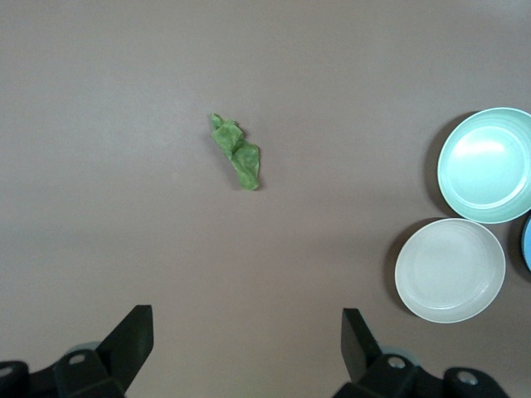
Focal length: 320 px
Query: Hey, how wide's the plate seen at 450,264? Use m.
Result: 0.197 meters
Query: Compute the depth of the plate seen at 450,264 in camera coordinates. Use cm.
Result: 59.3 centimeters
